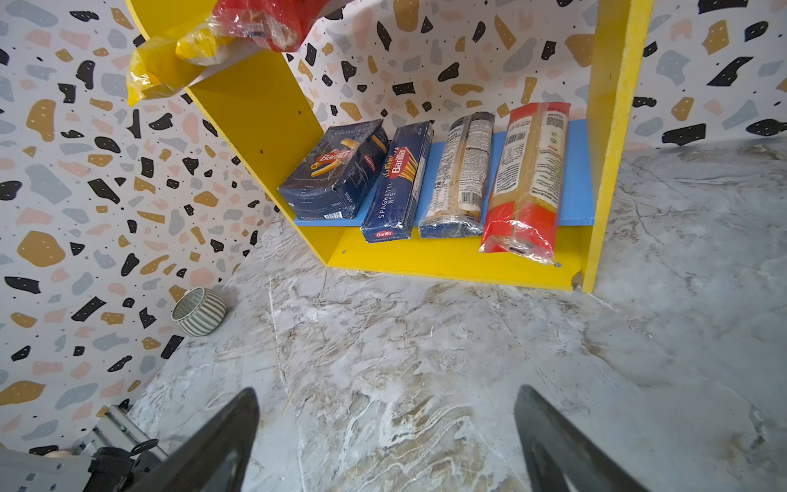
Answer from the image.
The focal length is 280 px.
Should the operator aim the camera further right or left to frame the ribbed grey bowl at x=200, y=308 in the middle?
[1] left
[2] right
[1] left
From the viewpoint of someone looking out from the camera, is the blue board at x=578, y=209 on their right or left?
[1] left
[2] right
[2] right
Suppose a fan blew on the ribbed grey bowl at x=200, y=308 from the side that faces away from the centre of the picture. Which way would it get pushed, right or left?
[1] right
[2] left
[1] right
Where would you grab the blue board at x=578, y=209, its left or right side, to pull it out toward the nearest side edge of the image?
[1] right
[2] left
[1] right
